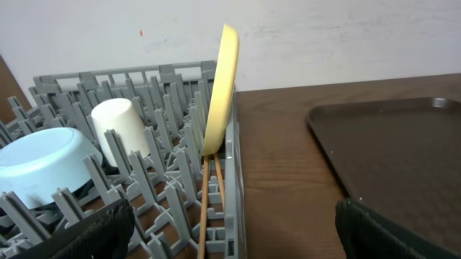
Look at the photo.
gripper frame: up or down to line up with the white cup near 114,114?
down

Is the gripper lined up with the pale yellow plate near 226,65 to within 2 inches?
Yes

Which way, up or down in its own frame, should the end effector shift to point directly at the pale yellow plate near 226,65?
up

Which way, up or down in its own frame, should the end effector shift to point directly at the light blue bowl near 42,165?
down

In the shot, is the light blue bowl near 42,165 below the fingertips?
No

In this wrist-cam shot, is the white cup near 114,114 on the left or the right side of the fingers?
left

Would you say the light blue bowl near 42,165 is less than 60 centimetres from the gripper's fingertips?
Yes

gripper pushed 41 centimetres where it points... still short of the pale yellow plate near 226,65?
No

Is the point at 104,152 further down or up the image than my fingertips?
Up

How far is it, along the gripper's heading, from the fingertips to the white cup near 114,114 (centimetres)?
22.5

